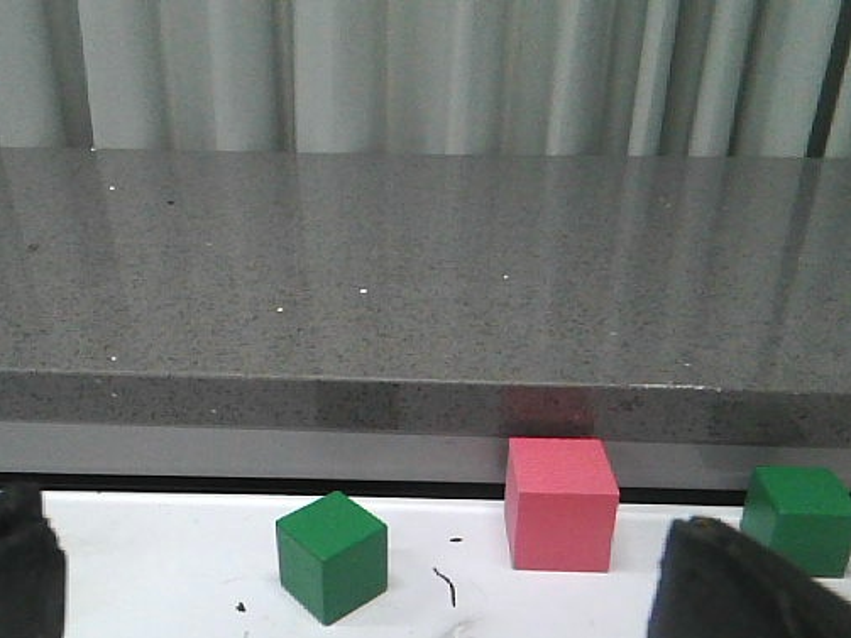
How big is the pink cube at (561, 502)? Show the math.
Real span ≈ 8.1 cm
Endpoints: (561, 439), (561, 569)
Apparent span = 569 - 439 = 130 px
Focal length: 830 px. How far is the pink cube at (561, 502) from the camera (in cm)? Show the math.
Depth = focal length · real span / apparent span = 830 · 8.1 / 130 = 51.7 cm
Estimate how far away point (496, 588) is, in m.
0.505
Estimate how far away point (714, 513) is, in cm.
56.6
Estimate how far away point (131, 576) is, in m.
0.518
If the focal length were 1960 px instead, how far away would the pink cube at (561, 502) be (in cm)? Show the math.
Depth = focal length · real span / apparent span = 1960 · 8.1 / 130 = 122.1 cm
